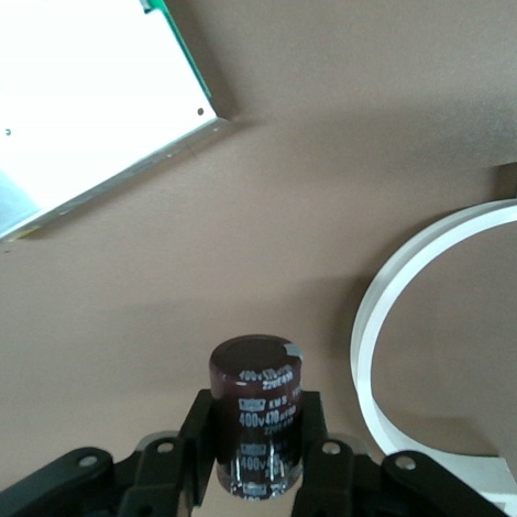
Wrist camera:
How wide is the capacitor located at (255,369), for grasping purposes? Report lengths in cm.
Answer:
around 2.6 cm
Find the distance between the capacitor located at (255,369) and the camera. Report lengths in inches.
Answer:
around 5.0 in
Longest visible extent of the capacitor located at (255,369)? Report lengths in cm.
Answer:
around 5.1 cm
